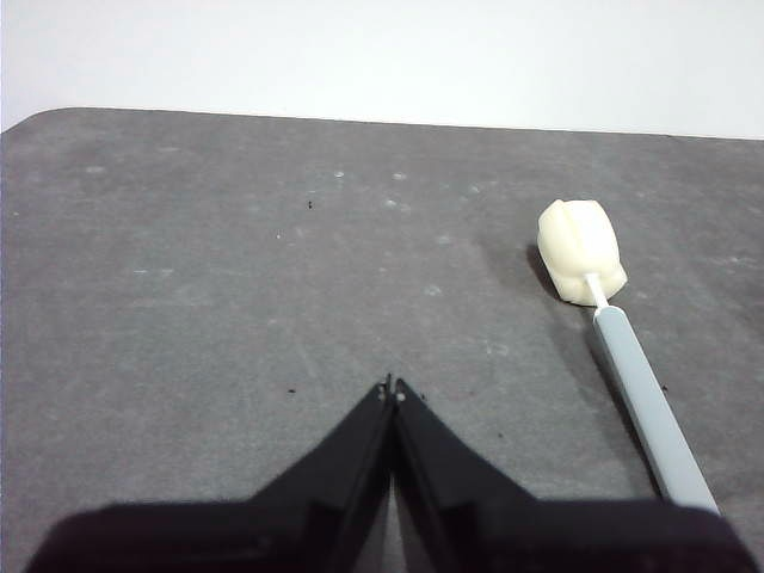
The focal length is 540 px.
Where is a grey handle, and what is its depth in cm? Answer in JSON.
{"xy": [675, 466], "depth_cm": 25.6}
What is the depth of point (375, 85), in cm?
70.0
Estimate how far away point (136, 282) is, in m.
0.367
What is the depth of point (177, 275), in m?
0.378
